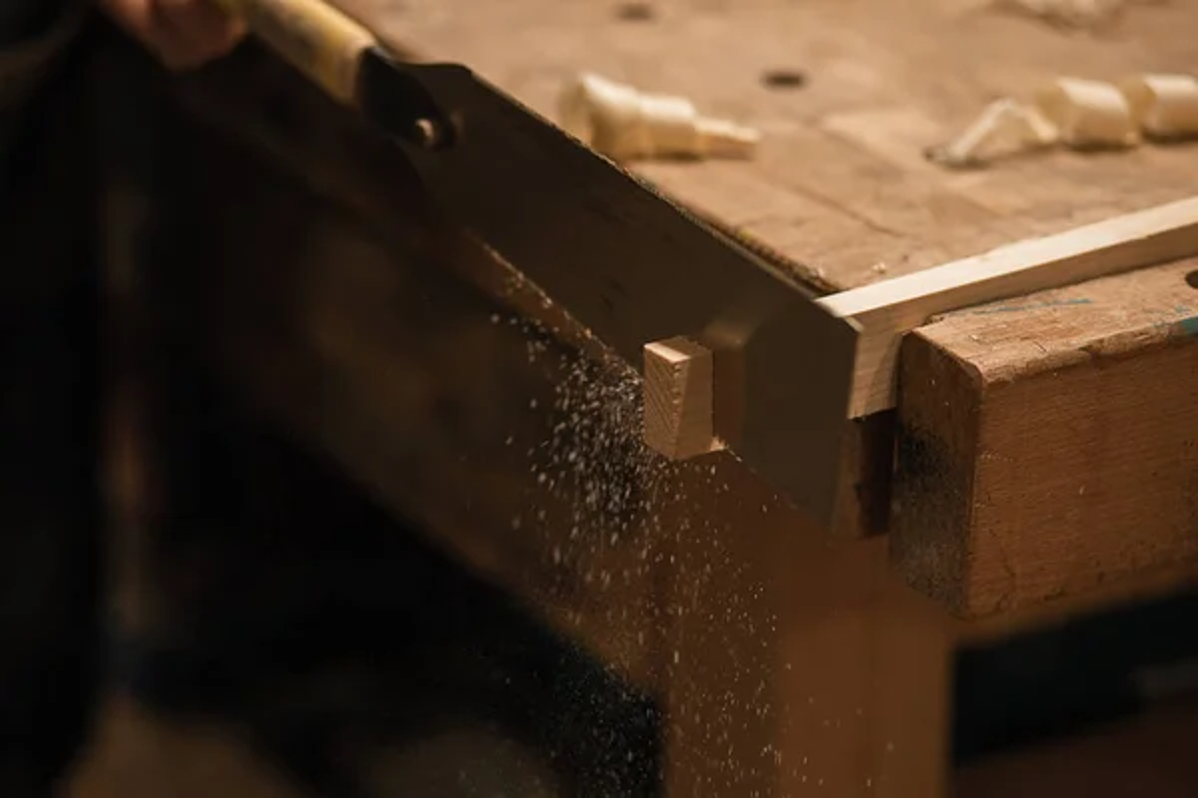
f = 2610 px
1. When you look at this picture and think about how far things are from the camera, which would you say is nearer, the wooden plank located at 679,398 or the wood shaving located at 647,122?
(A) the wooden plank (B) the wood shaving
A
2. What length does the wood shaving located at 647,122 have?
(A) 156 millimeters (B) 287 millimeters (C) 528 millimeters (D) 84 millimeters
D
